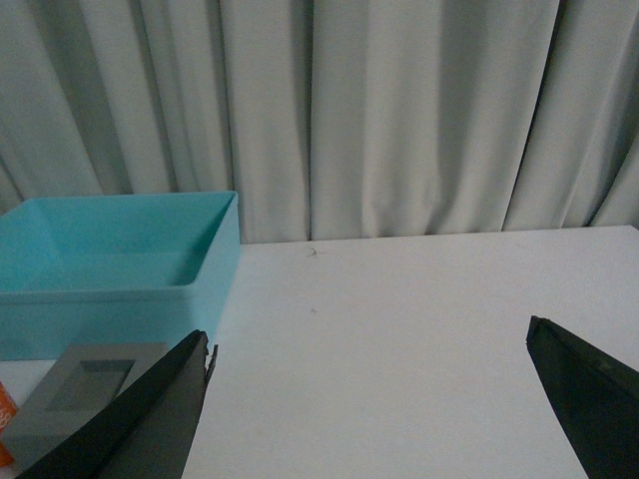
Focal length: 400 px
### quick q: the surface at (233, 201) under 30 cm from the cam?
No.

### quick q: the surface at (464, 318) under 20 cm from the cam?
No.

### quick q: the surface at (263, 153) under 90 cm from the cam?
Yes.

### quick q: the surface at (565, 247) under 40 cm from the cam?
No.

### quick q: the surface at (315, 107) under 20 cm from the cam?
No.

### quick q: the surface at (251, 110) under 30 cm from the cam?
No.

